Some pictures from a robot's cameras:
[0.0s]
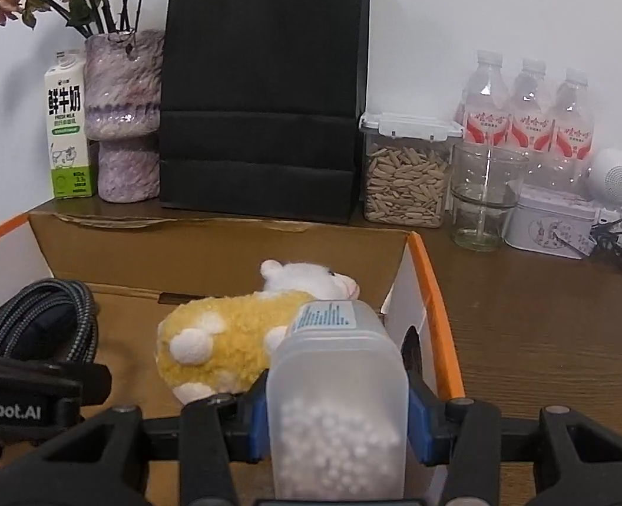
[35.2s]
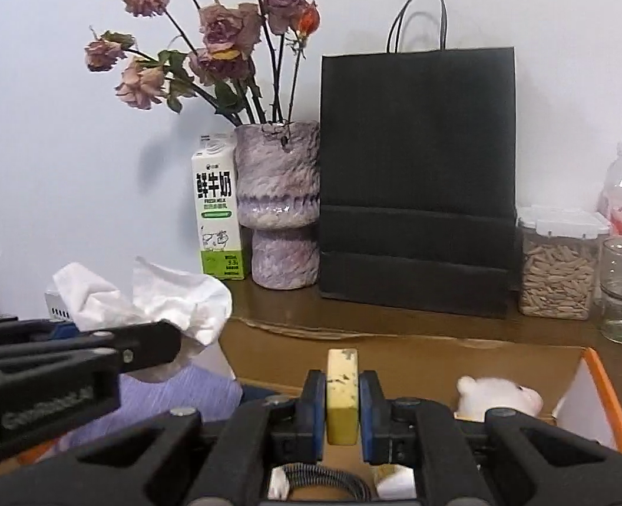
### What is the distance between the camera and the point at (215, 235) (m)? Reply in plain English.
It's roughly 0.695 m from the lens.

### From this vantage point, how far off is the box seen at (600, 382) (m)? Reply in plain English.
It's roughly 0.238 m from the lens.

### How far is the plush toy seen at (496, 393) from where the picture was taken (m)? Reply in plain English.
The plush toy seen at (496, 393) sits about 0.276 m away.

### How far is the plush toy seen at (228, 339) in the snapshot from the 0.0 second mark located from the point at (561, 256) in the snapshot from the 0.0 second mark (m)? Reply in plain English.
approx 0.420 m

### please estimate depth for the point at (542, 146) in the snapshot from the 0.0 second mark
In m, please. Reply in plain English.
0.500 m or so.

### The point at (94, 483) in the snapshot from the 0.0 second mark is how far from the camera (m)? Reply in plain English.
Close to 0.057 m.

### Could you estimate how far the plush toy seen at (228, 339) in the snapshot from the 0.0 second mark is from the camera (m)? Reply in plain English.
0.217 m, roughly.

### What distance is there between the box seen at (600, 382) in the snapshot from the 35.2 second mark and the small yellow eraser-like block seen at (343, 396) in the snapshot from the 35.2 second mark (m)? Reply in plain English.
roughly 0.226 m

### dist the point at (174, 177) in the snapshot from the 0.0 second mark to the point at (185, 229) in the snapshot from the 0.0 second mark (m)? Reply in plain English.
About 0.261 m apart.

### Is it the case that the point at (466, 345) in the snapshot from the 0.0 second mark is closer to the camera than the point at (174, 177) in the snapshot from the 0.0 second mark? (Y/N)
Y.

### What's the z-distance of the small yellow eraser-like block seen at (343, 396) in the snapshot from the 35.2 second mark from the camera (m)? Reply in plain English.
Roughly 0.117 m.

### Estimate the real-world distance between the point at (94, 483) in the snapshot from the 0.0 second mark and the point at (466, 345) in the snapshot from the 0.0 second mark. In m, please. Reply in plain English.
About 0.285 m, straight-line.

